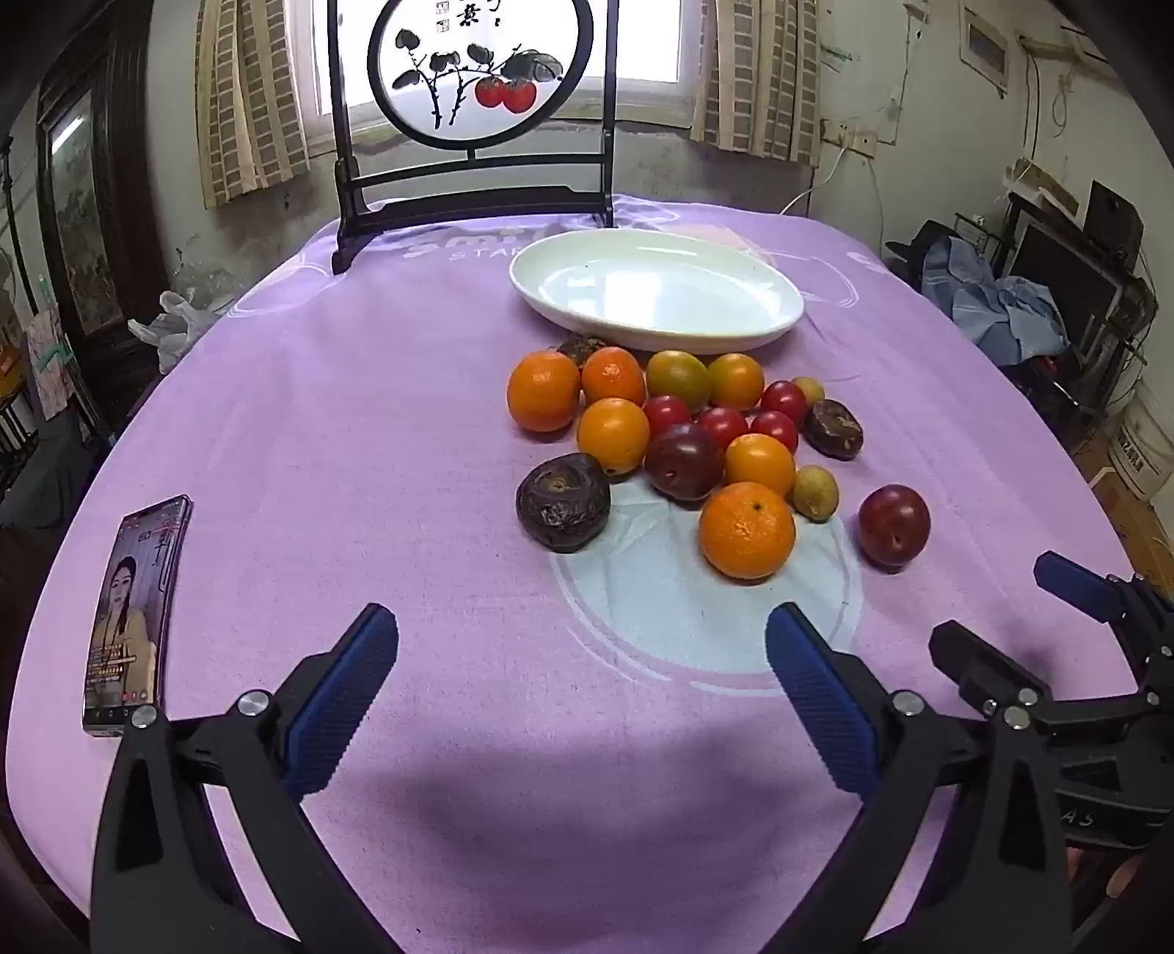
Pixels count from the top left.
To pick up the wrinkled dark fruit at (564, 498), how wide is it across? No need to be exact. About 4 cm
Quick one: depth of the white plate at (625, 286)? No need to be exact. About 39 cm
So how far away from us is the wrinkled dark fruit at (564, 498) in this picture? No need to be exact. About 20 cm
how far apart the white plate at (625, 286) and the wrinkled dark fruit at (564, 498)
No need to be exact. About 27 cm
